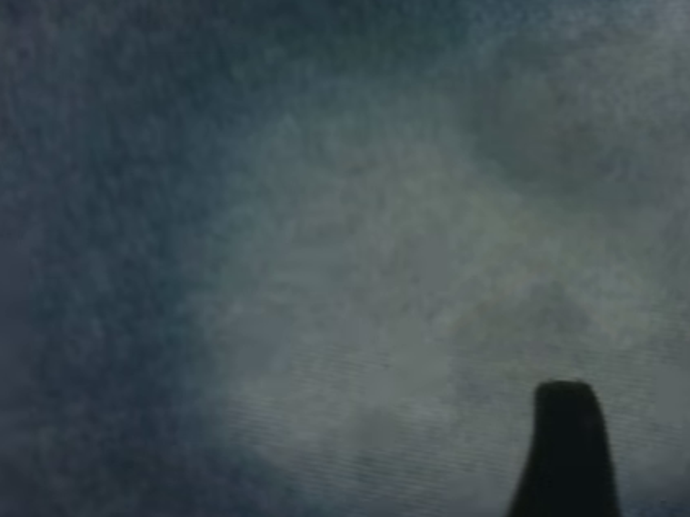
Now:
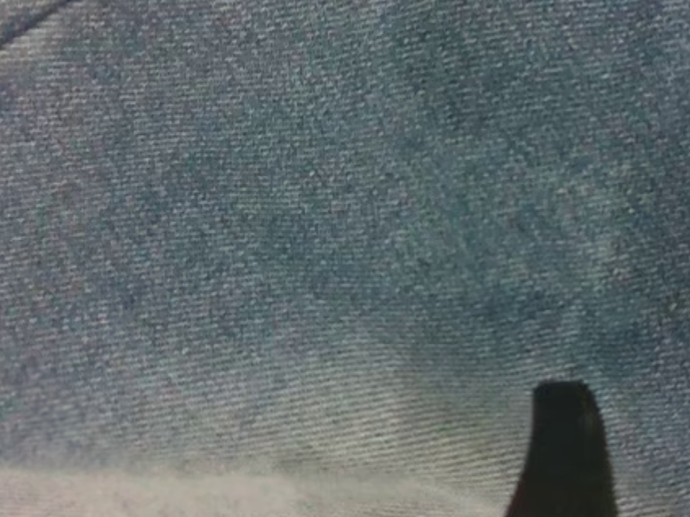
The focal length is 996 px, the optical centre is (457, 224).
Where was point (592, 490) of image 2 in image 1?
on the gripper
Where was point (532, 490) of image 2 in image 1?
on the gripper
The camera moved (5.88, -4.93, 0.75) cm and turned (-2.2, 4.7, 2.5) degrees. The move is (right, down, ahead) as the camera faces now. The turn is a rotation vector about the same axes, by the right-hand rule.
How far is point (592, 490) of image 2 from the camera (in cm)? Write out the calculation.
Match in image 1: it moves with the camera, so can't triangulate
Depth ≈ 9.9 cm
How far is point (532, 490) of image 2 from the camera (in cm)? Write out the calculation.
Match in image 1: it moves with the camera, so can't triangulate
Depth ≈ 9.9 cm
